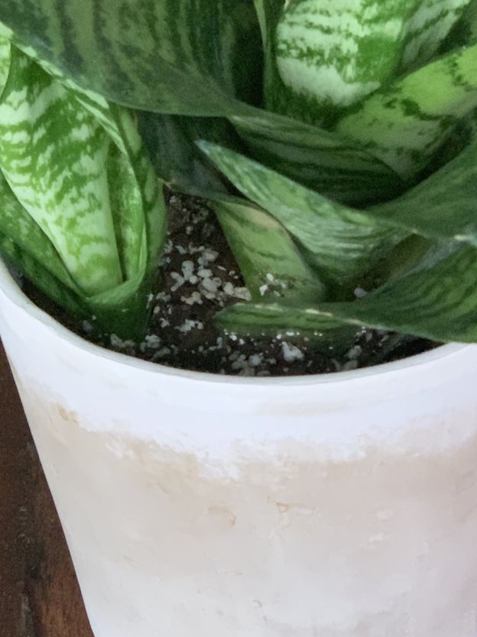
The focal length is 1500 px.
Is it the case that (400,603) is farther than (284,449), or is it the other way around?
(400,603)

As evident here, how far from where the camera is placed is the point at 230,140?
0.85 ft

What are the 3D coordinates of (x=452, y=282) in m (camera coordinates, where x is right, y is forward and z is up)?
(0.03, 0.22, 0.01)

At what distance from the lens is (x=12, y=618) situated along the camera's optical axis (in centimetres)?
34

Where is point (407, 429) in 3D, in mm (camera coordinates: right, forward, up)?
(28, 251, -18)

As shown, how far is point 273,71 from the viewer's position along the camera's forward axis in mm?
248

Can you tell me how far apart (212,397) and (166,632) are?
8 centimetres

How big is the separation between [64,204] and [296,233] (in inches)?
1.6

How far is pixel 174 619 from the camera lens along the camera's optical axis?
0.99 feet

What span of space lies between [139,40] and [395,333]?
75 millimetres

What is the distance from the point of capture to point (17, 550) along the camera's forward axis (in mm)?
357

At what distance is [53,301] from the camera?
0.27m

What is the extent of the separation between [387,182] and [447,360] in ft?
0.11

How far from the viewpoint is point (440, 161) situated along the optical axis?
10.2 inches

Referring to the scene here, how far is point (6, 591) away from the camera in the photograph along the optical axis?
0.35 meters

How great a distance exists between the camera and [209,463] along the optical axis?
0.84 ft

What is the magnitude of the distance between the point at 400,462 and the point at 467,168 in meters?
0.06

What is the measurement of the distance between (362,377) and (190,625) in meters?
0.09

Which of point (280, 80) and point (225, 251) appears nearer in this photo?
point (280, 80)

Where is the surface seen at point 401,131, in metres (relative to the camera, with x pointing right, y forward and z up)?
(0.03, 0.24, 0.03)
